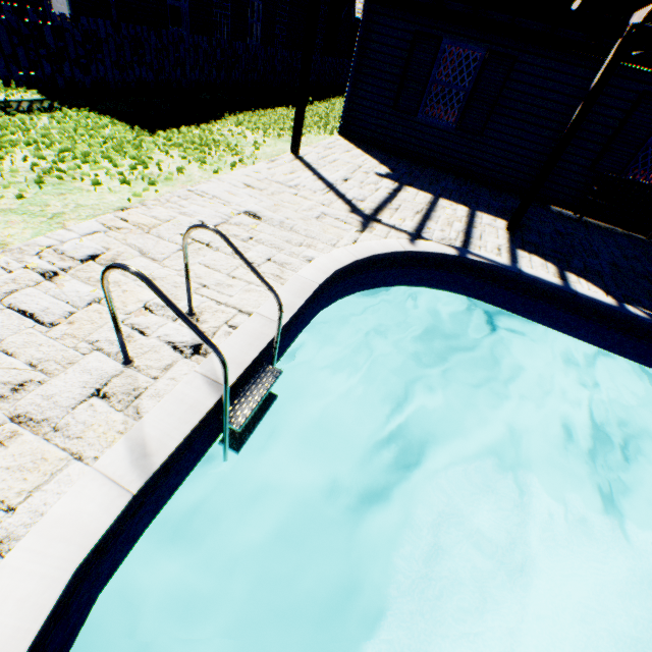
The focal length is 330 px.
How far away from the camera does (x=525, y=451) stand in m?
5.68

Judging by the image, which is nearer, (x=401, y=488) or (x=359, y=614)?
(x=359, y=614)

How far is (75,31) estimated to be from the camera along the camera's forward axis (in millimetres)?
6785

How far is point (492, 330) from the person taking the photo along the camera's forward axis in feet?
18.7

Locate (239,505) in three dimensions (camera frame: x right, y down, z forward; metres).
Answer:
(-1.10, 2.29, 4.15)

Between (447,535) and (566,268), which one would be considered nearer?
(447,535)

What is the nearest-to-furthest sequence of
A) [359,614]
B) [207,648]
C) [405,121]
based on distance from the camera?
[207,648], [359,614], [405,121]

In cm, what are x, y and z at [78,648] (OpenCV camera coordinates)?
(-143, 186, 188)

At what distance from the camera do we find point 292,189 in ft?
18.5

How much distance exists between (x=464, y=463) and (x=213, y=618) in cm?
397

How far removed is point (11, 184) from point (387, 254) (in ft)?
15.9

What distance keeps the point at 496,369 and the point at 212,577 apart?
18.0 feet

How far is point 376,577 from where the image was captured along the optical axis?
12.8ft

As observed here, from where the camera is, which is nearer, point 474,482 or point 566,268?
point 474,482

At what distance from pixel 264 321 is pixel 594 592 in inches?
217

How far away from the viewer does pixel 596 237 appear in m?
7.26

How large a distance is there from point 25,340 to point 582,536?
7068 mm

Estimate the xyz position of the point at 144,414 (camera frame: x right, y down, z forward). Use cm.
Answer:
(-121, 59, 217)

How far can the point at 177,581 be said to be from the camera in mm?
3494

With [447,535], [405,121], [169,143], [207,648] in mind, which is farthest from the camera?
[405,121]

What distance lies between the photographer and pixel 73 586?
1.66m

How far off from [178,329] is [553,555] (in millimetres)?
5657

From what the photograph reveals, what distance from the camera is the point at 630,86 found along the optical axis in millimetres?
6840
